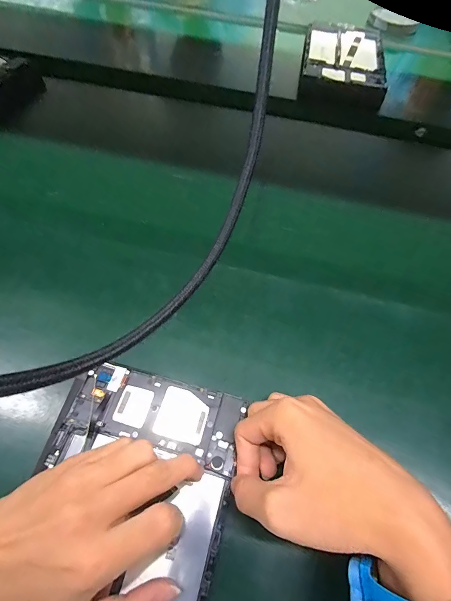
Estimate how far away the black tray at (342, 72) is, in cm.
63.3
